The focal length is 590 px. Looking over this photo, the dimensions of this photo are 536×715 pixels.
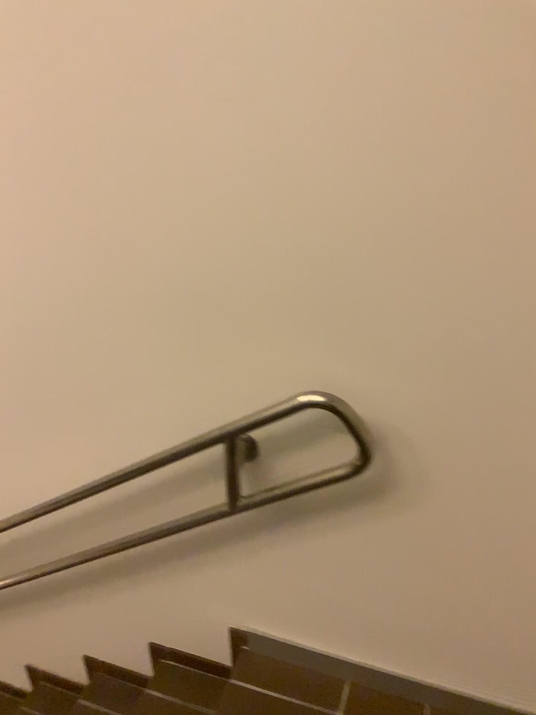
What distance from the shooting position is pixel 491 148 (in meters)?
0.89

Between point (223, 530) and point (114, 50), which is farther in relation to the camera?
point (223, 530)

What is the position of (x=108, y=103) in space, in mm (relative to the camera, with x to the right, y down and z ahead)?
(-284, -442, 1069)

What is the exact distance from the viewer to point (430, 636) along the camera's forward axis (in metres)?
1.41

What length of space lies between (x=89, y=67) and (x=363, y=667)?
4.95 feet

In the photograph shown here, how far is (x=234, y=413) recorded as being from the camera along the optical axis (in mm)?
1309

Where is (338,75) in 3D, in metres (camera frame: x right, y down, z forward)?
(0.11, -0.42, 0.92)

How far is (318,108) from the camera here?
0.95 m

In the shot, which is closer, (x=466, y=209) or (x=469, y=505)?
(x=466, y=209)

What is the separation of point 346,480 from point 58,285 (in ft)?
2.49

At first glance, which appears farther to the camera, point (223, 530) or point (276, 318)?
point (223, 530)

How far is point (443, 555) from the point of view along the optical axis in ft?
4.22

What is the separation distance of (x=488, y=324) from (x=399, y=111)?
1.25 ft

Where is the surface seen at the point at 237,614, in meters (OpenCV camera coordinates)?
(-0.08, 0.73, 1.64)

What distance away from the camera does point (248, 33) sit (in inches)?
36.9

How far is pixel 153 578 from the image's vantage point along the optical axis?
67.0 inches

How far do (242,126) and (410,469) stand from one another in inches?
28.9

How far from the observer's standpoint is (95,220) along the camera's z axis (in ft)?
3.93

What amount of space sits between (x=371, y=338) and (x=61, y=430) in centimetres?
87

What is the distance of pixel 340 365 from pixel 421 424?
0.64 feet

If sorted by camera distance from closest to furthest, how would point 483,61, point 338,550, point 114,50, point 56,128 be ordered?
point 483,61
point 114,50
point 56,128
point 338,550

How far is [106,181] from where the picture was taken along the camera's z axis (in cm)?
115

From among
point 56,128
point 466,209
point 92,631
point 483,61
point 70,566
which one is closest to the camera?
point 483,61
